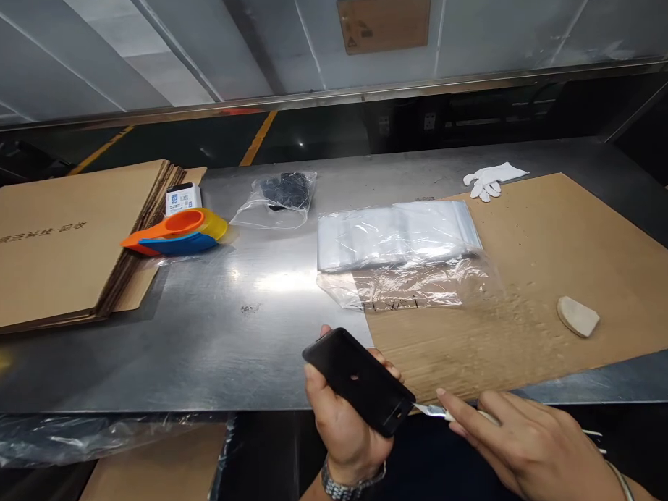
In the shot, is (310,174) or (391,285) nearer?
(391,285)

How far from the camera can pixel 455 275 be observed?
1.205 ft

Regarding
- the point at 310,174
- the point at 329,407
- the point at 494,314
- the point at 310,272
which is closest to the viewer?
the point at 329,407

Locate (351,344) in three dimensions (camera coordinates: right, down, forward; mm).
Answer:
(19, 126, 237)

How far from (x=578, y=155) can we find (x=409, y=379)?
2.401 ft

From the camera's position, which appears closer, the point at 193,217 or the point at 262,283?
the point at 262,283

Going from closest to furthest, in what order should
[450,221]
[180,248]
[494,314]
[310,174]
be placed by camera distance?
[494,314] < [450,221] < [180,248] < [310,174]

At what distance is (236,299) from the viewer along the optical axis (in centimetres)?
47.1

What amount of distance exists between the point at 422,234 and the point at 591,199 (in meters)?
0.386

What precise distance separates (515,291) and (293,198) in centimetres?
48.1

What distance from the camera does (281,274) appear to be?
47.5cm

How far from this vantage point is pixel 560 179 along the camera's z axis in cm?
41.9

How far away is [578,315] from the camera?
278mm

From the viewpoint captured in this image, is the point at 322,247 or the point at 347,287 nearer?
the point at 347,287

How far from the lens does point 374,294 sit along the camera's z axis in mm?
392

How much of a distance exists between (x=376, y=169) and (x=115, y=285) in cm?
64.5

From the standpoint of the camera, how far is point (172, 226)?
0.561 meters

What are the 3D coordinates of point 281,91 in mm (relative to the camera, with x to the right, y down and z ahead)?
(-104, -431, 493)

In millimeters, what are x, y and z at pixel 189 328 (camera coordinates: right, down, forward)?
(-243, 181, 464)

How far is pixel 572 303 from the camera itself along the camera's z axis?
28.8 cm

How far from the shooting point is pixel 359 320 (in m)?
0.379

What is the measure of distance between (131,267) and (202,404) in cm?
38.5

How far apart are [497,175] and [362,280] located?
0.436m
